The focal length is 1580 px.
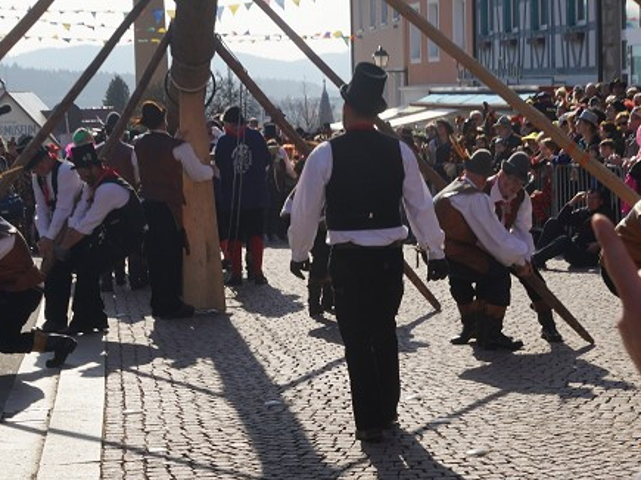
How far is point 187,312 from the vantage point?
14572mm

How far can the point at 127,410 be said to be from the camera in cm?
981

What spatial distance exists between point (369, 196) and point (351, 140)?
0.39 meters

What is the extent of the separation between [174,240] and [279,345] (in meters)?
2.44

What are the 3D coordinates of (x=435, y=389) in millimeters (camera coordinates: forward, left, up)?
(10001, -729, -948)

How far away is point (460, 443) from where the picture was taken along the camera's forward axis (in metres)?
8.23

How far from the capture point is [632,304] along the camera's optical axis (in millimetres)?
1748

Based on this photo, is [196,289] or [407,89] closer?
[196,289]

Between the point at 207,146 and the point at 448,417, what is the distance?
6.07 m

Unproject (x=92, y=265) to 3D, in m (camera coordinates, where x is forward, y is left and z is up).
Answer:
(13.61, 1.95, -0.22)

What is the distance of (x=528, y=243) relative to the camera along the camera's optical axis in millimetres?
11921

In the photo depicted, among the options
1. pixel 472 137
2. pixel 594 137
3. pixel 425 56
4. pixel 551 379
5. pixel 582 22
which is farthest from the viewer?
pixel 425 56

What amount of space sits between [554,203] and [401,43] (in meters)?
34.8

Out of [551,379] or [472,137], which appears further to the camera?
[472,137]

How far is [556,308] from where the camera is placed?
38.7ft

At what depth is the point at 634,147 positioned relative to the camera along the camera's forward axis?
17.0 meters

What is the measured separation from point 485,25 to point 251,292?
29.2 m

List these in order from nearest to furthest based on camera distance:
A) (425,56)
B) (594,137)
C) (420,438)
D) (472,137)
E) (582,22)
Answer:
(420,438) → (594,137) → (472,137) → (582,22) → (425,56)

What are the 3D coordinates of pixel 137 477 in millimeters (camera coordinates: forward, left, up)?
(7841, 909, -1182)

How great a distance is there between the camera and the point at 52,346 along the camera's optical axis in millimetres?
12333

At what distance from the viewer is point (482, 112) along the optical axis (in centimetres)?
2835

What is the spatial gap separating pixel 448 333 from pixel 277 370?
211 centimetres

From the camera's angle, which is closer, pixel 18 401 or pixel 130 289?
pixel 18 401
